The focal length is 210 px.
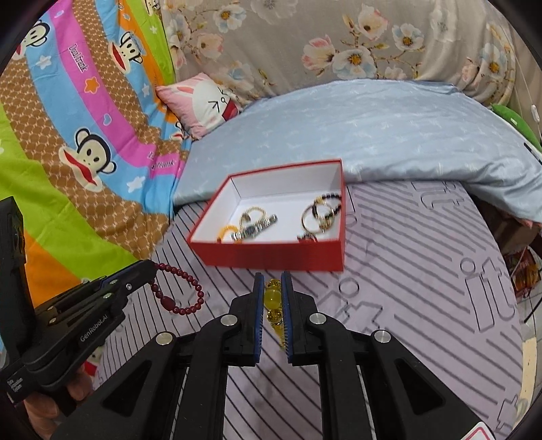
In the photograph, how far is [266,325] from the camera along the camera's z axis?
242mm

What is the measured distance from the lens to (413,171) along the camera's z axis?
0.32 metres

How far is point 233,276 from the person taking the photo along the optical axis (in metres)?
0.31

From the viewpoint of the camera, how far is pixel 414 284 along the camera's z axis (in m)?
0.21

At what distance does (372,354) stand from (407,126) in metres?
0.58

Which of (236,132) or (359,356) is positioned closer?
(359,356)

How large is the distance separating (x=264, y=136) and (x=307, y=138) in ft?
0.53

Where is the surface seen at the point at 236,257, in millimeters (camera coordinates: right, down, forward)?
(-51, 43, 297)

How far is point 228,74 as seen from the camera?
2.969 ft

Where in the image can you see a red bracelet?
(179, 291)

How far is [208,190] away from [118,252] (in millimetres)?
272

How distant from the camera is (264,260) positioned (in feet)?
0.93

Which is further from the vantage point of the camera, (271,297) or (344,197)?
(344,197)

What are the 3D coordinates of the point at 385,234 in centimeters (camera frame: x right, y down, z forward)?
(16.6, 0.9, 27.7)

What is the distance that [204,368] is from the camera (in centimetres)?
5.4

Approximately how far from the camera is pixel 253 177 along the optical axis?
0.41 m

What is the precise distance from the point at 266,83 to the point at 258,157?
28.57 inches

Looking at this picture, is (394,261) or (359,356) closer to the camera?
(359,356)
